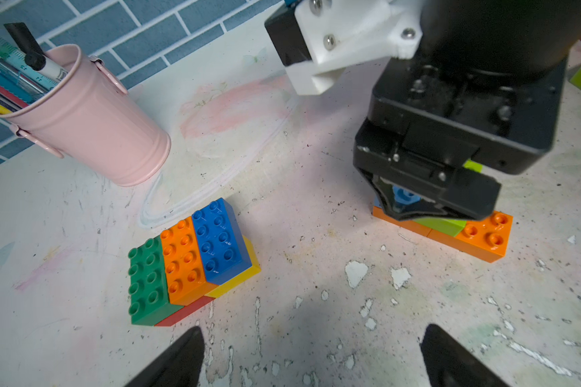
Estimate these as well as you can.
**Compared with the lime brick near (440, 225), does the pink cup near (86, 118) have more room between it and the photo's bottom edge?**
Yes

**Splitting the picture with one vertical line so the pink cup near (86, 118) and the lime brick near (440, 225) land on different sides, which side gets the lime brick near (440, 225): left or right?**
Right

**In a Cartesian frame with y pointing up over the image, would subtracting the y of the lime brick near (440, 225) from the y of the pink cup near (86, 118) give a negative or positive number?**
Positive

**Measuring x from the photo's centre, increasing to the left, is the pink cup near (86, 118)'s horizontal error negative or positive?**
Positive

